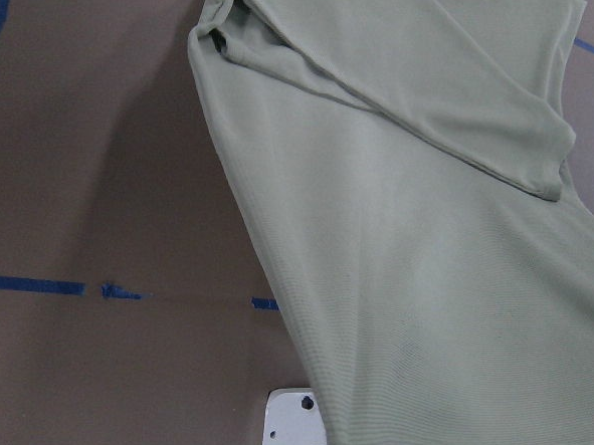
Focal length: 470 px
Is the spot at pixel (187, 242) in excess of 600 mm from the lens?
nope

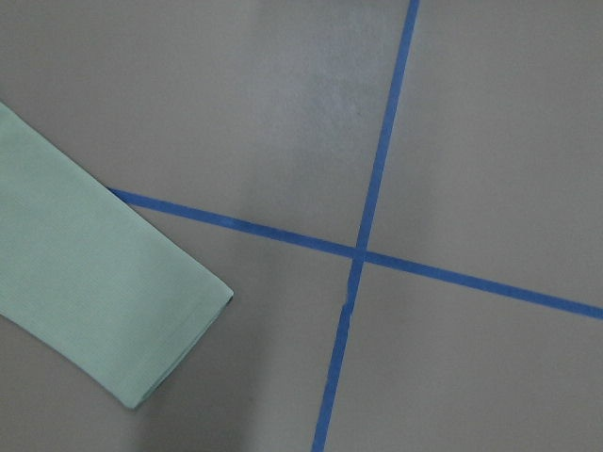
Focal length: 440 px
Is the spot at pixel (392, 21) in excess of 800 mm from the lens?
nope

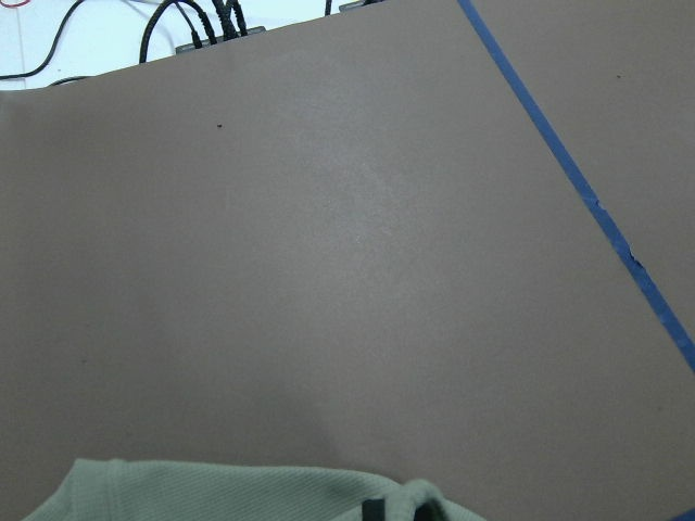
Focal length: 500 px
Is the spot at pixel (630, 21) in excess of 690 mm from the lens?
nope

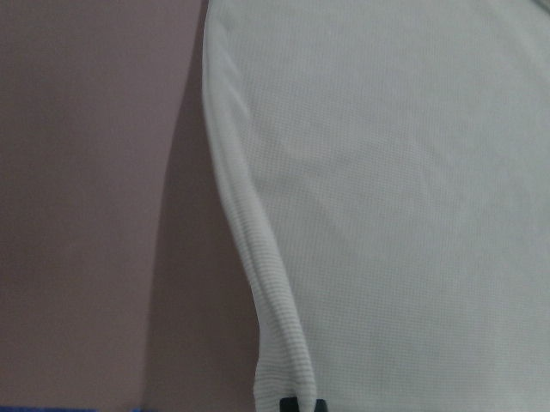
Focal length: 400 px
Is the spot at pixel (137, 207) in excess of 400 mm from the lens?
nope

